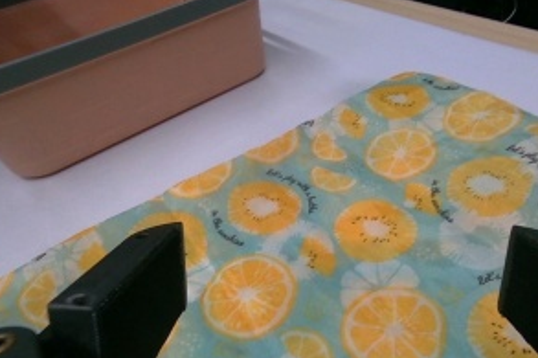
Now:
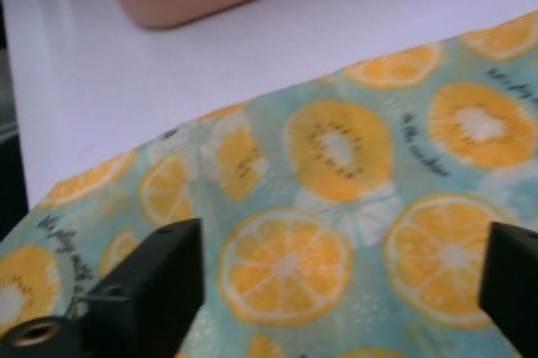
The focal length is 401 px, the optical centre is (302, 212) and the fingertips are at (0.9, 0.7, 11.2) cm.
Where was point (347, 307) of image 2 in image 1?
[177, 344]
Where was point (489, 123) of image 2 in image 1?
[268, 205]
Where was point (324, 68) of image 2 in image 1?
[155, 192]
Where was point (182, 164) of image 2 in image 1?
[51, 276]
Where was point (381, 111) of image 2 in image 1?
[196, 212]
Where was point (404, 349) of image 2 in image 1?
out of view
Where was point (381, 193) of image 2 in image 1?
[200, 266]
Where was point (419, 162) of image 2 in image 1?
[224, 240]
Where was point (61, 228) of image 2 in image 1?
out of view
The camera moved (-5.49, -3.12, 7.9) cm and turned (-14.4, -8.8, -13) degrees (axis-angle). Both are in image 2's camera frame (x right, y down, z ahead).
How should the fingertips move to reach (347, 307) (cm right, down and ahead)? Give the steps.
In image 1: (177, 344)
Lens distortion: small
Corrected for the turn = (177, 344) rotated by (14.4, 8.8, 13) degrees = (232, 215)
Disparity in x = 232 - 347 = -115 px
Pixels from centre = 232 - 302 = -70 px
Depth = (focal length · move right - pixels from centre · move ahead) / disparity = (401 · (-5.49) - (-70) · 7.9) / (-115) = (-2201.49 - (-553)) / (-115) = -1648.49 / (-115) = 14.3 cm
Right of the camera = (x - centre x) · depth / focal length = (347 - 302) · 14.3 / 401 = 1.6 cm
Down from the camera = (y - centre y) · depth / focal length = (307 - 212) · 14.3 / 401 = 3.4 cm
From the fingertips = (right, down, depth) - fingertips = (1.6, 3.4, 14.3) - (0.9, 0.7, 11.2) = (0.7, 2.7, 3.1) cm
Would the fingertips close on that exact spot? no
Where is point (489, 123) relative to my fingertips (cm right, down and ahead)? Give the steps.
In image 1: (268, 205)
Lens distortion: small
Corrected for the turn = (268, 205) rotated by (14.4, 8.8, 13) degrees = (344, 102)
Disparity in x = 344 - 489 = -145 px
Pixels from centre = 344 - 302 = 42 px
Depth = (focal length · move right - pixels from centre · move ahead) / disparity = (401 · (-5.49) - 42 · 7.9) / (-145) = (-2201.49 - 331.8) / (-145) = -2533.29 / (-145) = 17.5 cm
Right of the camera = (x - centre x) · depth / focal length = (489 - 302) · 17.5 / 401 = 8.2 cm
Down from the camera = (y - centre y) · depth / focal length = (123 - 212) · 17.5 / 401 = -3.9 cm
From the fingertips = (right, down, depth) - fingertips = (8.2, -3.9, 17.5) - (0.9, 0.7, 11.2) = (7.3, -4.6, 6.3) cm
Would the fingertips close on that exact spot? no
